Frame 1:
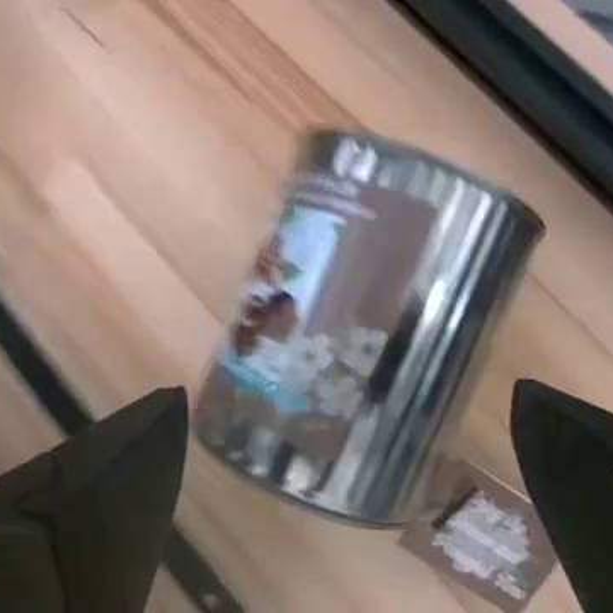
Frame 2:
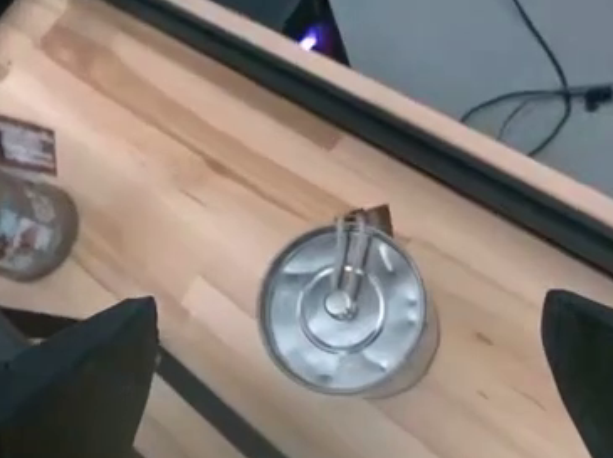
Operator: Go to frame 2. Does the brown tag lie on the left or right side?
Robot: Left
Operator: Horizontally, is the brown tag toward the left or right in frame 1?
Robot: Right
